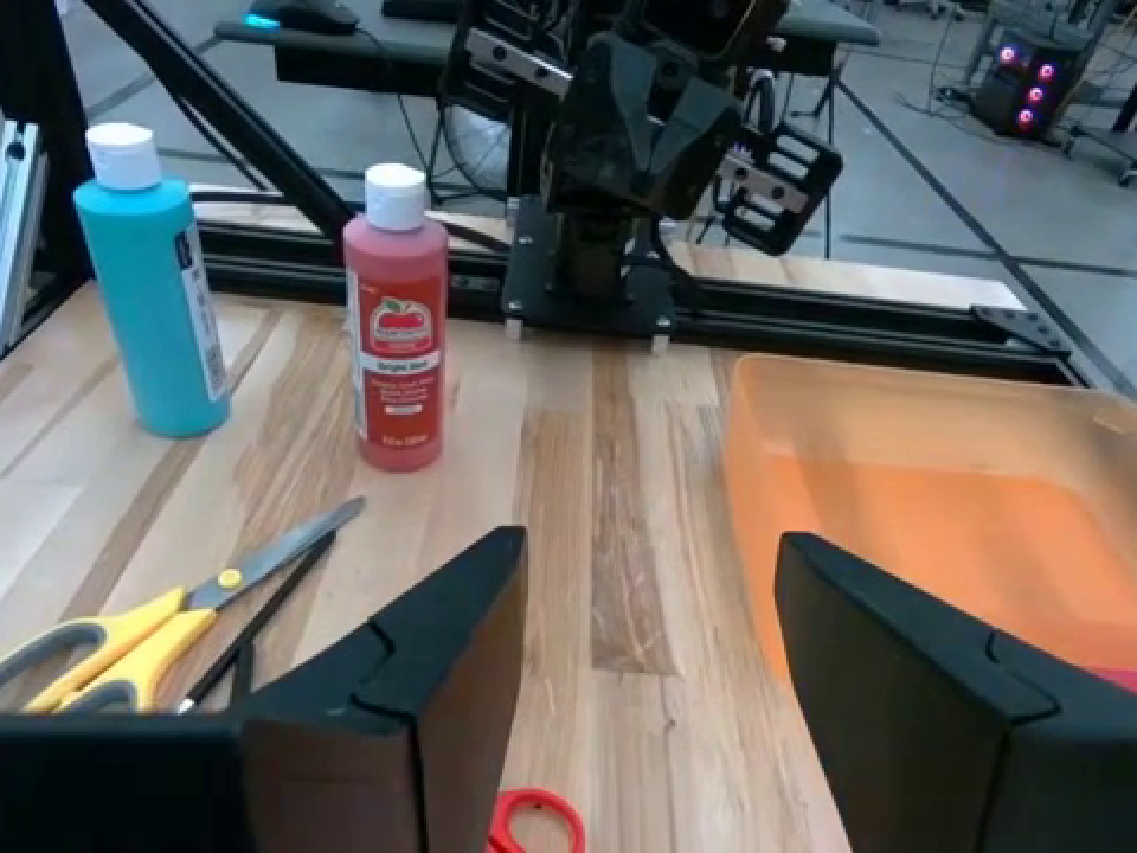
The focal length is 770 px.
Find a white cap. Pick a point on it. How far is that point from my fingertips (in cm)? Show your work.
Where the fingertips would meet: at (659, 562), depth ≈ 10.9 cm
White cap: at (121, 143), depth ≈ 34.4 cm
Ahead = object depth - fingertip depth = 34.4 - 10.9 = 23.5 cm
Right of the fingertips ≈ -22.0 cm
Down from the fingertips ≈ -14.9 cm
Straight-line distance = √(ahead² + right² + down²) = √(23.5² + (-22.0)² + (-14.9)²) = 35.5 cm
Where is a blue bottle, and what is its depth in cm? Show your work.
Location: (133, 200)
Opposite edges: (111, 124), (199, 432)
Apparent size = √((199 - 111)² + (432 - 124)²) = 320 px
Real size ≈ 16.2 cm
Depth = focal length · real size / apparent size = 770 · 16.2 / 320 = 39.0 cm
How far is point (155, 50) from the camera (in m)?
0.457
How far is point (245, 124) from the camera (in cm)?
48.5
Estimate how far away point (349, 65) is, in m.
0.914
